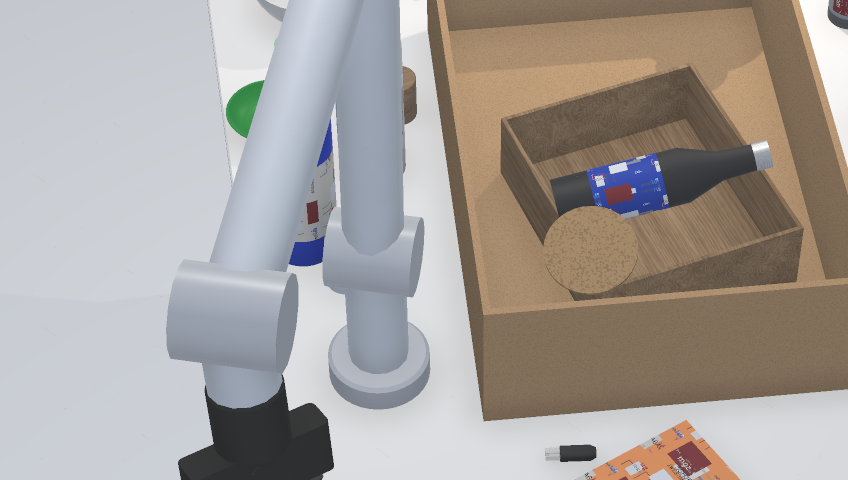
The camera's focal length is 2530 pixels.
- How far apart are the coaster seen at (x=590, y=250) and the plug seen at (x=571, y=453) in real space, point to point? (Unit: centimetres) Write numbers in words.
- twenty-one centimetres
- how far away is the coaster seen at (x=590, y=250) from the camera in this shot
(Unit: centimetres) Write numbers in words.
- two hundred sixty-three centimetres
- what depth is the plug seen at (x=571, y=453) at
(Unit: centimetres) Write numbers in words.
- two hundred fifty-nine centimetres
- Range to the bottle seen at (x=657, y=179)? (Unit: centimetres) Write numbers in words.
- two hundred sixty-four centimetres
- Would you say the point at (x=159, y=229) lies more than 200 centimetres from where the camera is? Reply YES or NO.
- YES
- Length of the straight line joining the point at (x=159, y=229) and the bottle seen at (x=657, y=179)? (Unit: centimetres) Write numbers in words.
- one hundred forty-five centimetres
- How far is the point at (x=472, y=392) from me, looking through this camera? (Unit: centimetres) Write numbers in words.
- two hundred sixty-six centimetres
